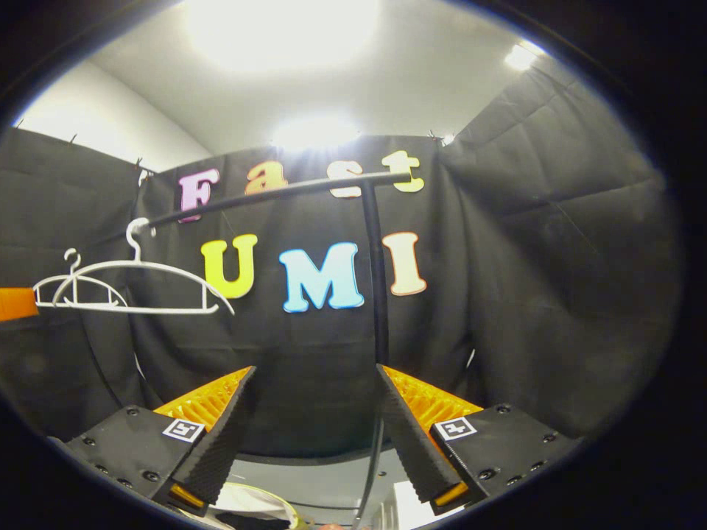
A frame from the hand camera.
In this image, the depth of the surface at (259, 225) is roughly 39.4 inches.
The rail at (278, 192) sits 11.6 inches from the camera.
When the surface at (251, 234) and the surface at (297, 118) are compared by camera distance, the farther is the surface at (297, 118).
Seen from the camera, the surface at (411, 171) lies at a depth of 43.1 inches.
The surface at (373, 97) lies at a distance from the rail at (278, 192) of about 109.5 inches.
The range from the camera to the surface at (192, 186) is 40.6 inches.
